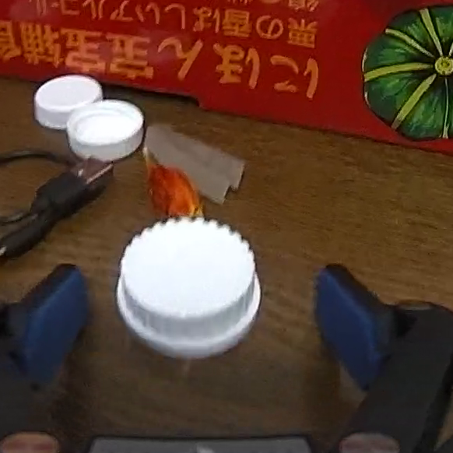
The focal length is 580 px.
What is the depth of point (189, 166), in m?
0.205
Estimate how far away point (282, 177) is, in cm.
21.1
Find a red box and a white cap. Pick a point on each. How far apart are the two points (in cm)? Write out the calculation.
Red box: pixel (432, 66), depth ~ 20.1 cm
White cap: pixel (190, 291), depth ~ 14.9 cm
Offset across the image ~ 11.0 cm
Depth offset = 20.1 - 14.9 = 5.2 cm
Total distance = sqrt(offset across the image**2 + depth offset**2) = sqrt(11.0**2 + 5.2**2) = 12.2 cm
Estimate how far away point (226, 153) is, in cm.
20.8
